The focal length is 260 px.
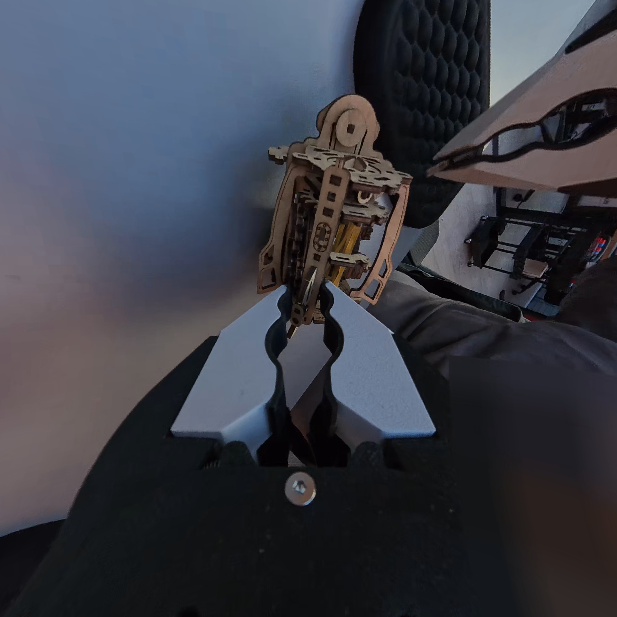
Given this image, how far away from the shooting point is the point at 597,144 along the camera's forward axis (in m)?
0.124

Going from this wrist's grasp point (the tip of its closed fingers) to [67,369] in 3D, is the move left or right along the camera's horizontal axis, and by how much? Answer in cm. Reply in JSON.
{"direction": "left", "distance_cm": 12.5}

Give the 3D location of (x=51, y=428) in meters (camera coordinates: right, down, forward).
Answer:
(-0.142, 0.066, 0.143)

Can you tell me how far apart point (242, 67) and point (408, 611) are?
191mm

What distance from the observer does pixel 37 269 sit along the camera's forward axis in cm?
11.2

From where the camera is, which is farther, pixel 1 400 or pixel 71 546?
pixel 1 400

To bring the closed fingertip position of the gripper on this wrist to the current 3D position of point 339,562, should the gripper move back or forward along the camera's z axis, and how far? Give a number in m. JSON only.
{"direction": "back", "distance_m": 0.111}

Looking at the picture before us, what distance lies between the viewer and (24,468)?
0.469 feet

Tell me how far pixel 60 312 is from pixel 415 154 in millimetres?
249

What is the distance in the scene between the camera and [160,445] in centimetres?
6.1

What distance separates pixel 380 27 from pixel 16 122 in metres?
0.180

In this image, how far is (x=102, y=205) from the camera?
4.60 inches

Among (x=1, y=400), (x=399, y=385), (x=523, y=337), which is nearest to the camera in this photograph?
(x=399, y=385)

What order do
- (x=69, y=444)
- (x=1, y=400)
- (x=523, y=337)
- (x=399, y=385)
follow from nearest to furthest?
1. (x=399, y=385)
2. (x=1, y=400)
3. (x=69, y=444)
4. (x=523, y=337)

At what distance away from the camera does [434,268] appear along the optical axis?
1.945 meters

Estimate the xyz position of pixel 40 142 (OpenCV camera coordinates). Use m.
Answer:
(-0.102, -0.063, 0.098)

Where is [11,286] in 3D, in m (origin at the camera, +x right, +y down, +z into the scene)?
(-0.126, -0.009, 0.110)

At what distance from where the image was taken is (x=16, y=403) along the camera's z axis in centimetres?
12.8

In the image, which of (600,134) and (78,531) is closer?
(78,531)

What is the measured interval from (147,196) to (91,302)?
6.0cm

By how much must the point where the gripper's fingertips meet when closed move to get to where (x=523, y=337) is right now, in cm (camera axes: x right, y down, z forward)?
(24.1, 4.7, 13.8)

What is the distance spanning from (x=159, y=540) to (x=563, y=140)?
3446 mm

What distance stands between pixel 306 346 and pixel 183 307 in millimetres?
124

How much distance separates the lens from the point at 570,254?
66.22 inches

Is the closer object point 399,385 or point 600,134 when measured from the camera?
point 399,385

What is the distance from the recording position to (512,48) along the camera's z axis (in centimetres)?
24.9

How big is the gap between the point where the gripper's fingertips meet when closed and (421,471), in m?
0.111
